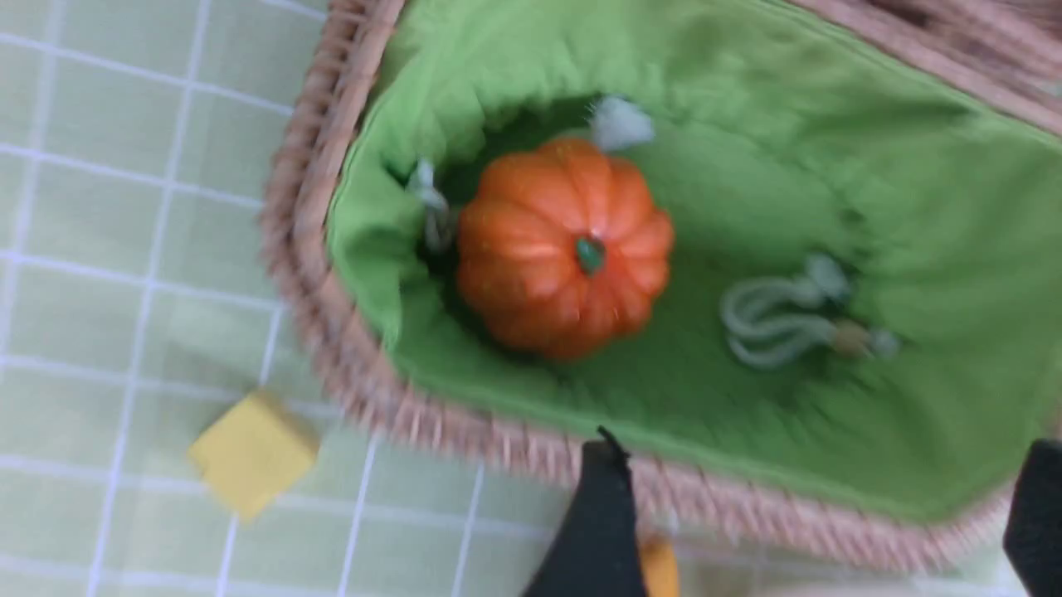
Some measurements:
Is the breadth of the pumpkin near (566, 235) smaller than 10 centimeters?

yes

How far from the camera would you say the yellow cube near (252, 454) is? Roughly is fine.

It's about 27 centimeters away.

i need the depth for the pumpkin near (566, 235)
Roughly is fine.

Looks like 27 centimeters.

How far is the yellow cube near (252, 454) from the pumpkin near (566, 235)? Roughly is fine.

Just about 14 centimeters.

